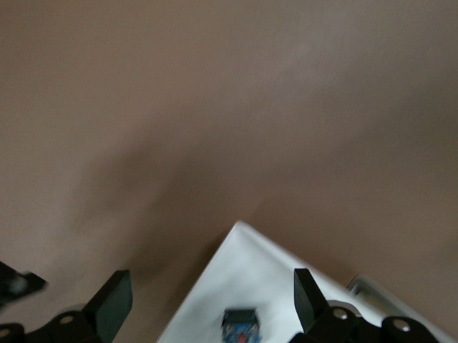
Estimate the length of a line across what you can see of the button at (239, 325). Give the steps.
Physical span ≈ 4.3 cm
Edge pixels: (222, 325), (259, 325)
Apparent span = 259 - 222 = 37 px
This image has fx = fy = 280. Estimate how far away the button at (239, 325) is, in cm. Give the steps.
Depth = focal length × physical span / apparent span = 280 × 4.3 / 37 = 32.5 cm
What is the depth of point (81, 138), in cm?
34.9
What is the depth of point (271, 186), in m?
0.354
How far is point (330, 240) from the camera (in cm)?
35.9
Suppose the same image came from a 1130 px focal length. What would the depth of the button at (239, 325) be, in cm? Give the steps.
Depth = focal length × physical span / apparent span = 1130 × 4.3 / 37 = 131.3 cm
